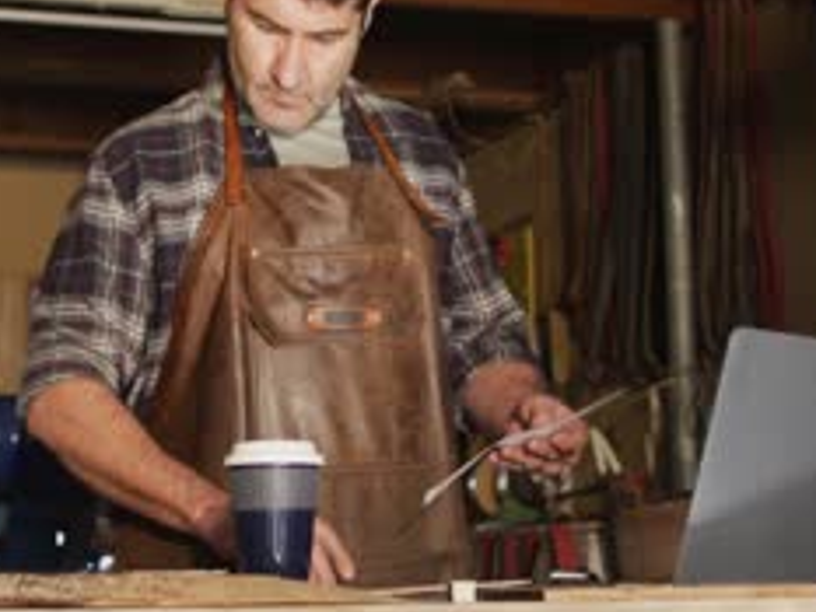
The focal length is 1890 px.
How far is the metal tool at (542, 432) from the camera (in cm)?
214.3
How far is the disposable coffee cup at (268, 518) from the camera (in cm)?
144.7
